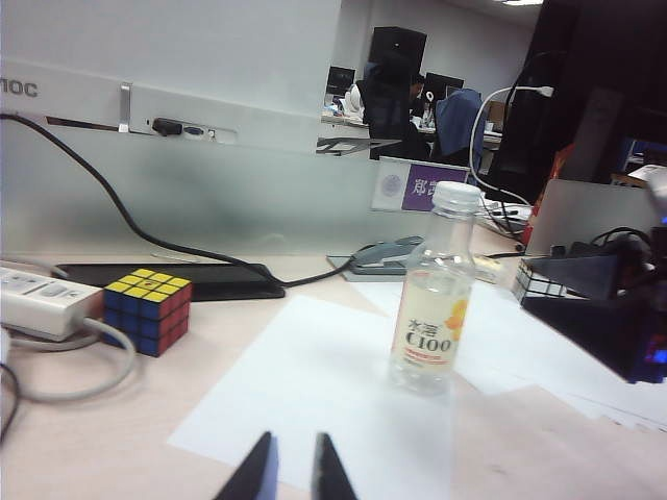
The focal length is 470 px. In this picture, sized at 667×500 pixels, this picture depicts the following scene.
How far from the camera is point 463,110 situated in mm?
3160

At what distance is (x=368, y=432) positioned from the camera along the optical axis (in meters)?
0.395

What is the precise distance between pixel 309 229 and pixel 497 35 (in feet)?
19.673

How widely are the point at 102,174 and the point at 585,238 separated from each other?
931mm

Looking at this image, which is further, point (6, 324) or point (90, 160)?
point (90, 160)

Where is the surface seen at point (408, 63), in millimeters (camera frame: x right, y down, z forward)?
(336, -968, 2437)

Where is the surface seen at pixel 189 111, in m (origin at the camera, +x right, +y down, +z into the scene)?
(-0.246, -0.223, 0.760)

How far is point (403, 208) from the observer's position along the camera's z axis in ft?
2.643

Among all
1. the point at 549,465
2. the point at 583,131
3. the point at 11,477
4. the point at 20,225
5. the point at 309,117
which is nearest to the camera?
the point at 11,477

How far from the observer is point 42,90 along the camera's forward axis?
71.9 centimetres

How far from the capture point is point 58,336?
1.381 ft

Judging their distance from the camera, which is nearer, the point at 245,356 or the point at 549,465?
the point at 549,465

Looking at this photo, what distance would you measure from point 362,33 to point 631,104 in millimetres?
5995

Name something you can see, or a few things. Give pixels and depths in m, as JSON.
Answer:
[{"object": "white power strip", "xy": [47, 300], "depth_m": 0.421}]

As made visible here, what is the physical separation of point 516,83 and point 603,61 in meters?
0.173

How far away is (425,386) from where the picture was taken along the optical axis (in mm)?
462

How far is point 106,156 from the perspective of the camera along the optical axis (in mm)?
595

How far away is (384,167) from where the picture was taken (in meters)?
0.759
